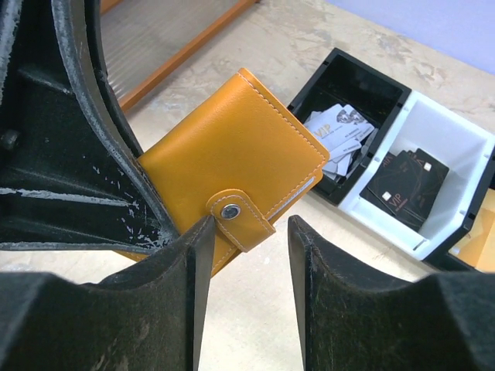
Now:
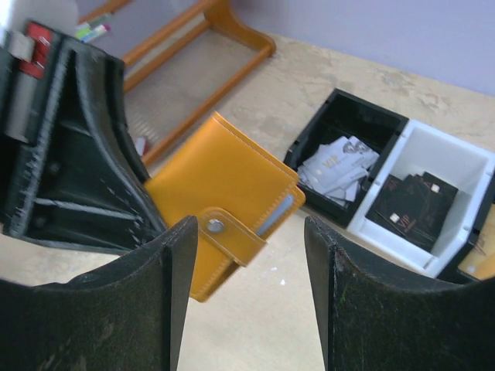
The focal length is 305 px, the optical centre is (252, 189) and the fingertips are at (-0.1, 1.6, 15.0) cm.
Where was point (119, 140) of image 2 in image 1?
[104, 98]
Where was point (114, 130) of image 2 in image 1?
[97, 83]
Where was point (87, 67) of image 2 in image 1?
out of view
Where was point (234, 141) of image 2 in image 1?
[265, 107]
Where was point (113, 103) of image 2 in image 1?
[94, 41]
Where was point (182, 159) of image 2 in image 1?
[193, 129]
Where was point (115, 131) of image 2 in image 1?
[99, 84]
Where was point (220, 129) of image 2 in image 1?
[249, 92]
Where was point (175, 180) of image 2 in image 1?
[182, 156]
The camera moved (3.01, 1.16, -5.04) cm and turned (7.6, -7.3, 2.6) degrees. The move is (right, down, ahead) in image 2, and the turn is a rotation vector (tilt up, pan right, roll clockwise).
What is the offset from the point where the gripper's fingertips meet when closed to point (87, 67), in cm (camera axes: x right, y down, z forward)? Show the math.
Same point in image 1: out of view, so can't triangulate
Estimated depth ≈ 13.2 cm
Right of the camera ≈ -7.3 cm
Down from the camera ≈ -5.4 cm
From the fingertips = (right, down, depth) - fingertips = (-7.3, -5.4, 13.2) - (-0.1, 1.6, 15.0) = (-7.2, -7.0, -1.8) cm
Would closing now pinch that exact spot? no
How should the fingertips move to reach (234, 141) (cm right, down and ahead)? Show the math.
Same point in image 1: (265, 107)
Lens distortion: small
With the camera's turn undone = (265, 107) rotated by (-7.6, 7.3, -2.6) degrees = (301, 147)
Disparity in x = 301 - 234 = 67 px
Pixels from centre = 301 - 252 = 49 px
Depth = (focal length * move right - pixels from centre * move ahead) / disparity = (305 * 3.01 - 49 * (-5.04)) / 67 = (918.05 - (-246.96)) / 67 = 1165.01 / 67 = 17.4 cm
Right of the camera = (x - centre x) * depth / focal length = (234 - 252) * 17.4 / 305 = -1.0 cm
Down from the camera = (y - centre y) * depth / focal length = (141 - 189) * 17.4 / 305 = -2.7 cm
From the fingertips = (right, down, depth) - fingertips = (-1.0, -2.7, 17.4) - (-0.1, 1.6, 15.0) = (-0.9, -4.3, 2.4) cm
Would closing now pinch that exact spot? no
